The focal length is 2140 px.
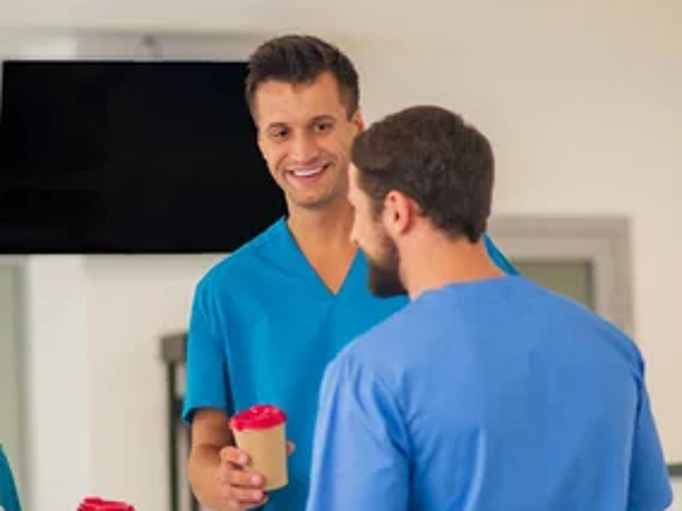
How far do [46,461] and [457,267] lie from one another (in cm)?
588

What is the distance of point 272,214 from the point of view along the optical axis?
6.75 metres

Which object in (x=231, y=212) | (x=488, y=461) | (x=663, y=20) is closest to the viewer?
(x=488, y=461)

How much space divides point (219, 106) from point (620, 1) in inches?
70.7

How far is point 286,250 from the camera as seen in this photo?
2.88 m

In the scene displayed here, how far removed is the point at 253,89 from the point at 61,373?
5155 mm

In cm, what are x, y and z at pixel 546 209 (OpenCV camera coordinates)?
(80, -18, 839)

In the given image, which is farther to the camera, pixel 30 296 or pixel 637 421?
pixel 30 296

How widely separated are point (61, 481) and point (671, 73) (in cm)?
294

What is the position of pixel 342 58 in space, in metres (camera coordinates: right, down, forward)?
(0.00, -0.26, 2.85)

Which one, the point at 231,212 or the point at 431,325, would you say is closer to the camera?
the point at 431,325

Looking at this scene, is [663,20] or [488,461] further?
[663,20]

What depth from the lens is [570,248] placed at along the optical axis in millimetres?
8431

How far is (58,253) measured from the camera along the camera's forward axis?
652 centimetres

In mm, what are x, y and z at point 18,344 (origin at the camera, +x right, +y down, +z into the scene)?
(-1242, 342, 8204)

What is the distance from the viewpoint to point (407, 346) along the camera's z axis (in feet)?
7.18

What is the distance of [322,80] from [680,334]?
594 cm

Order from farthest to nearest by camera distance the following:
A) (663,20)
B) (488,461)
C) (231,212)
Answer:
(663,20), (231,212), (488,461)

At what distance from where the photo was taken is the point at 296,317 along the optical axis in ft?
9.29

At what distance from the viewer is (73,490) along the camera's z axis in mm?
7788

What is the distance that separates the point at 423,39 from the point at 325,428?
19.1 feet

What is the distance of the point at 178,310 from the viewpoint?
7817mm

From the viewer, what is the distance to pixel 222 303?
2848mm
